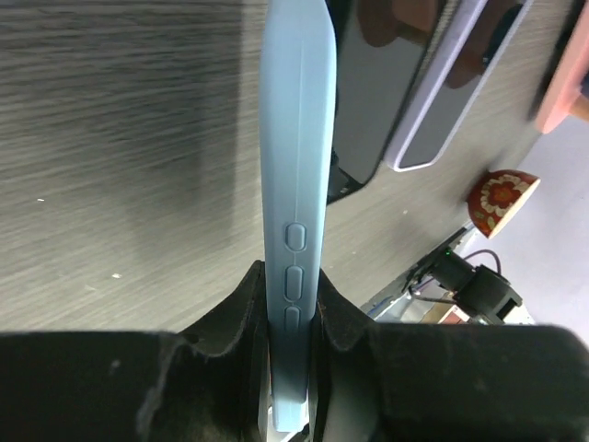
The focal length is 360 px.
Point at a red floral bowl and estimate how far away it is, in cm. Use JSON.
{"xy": [500, 193], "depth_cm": 52.1}
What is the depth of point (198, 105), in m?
0.13
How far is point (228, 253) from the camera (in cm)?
20.4
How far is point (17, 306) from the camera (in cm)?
13.0
